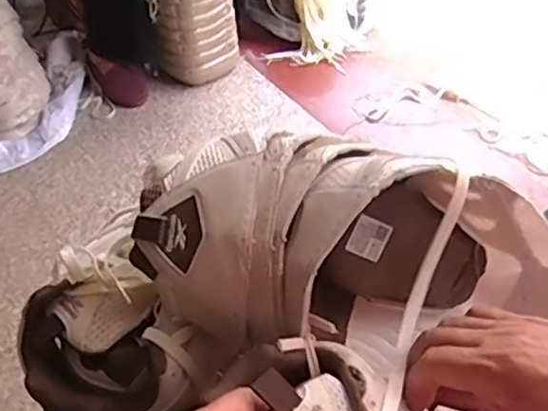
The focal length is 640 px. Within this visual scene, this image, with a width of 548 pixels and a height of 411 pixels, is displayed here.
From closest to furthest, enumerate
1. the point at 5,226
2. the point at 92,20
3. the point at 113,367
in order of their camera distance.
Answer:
the point at 113,367, the point at 5,226, the point at 92,20

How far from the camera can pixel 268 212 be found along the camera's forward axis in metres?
0.38

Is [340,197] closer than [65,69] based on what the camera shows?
Yes

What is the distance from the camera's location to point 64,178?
1349 mm

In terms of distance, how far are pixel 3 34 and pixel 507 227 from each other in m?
1.37

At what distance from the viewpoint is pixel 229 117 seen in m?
1.46

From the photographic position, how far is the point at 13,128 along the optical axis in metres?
1.47

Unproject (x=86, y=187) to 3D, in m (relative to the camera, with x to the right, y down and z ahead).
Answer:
(-0.384, -0.036, 1.317)

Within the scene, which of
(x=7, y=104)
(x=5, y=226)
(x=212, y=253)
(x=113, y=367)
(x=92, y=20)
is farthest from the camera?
(x=92, y=20)

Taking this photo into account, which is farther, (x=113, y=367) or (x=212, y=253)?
(x=113, y=367)

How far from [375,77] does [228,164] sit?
3.907 feet

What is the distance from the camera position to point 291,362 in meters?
0.38

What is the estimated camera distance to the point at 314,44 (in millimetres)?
1616

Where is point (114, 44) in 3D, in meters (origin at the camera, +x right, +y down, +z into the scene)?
(-0.404, -0.406, 1.633)

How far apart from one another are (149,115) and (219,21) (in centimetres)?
27.7

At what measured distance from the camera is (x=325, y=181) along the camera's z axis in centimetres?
39.3

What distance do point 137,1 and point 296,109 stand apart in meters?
0.45

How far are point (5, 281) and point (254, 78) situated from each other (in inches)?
29.67

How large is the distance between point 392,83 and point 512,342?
123.1 centimetres

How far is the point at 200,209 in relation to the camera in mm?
379

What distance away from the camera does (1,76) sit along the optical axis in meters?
1.46

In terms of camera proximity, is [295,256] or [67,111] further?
[67,111]

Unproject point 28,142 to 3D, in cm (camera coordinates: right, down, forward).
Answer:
(-54.9, -14.1, 144.1)
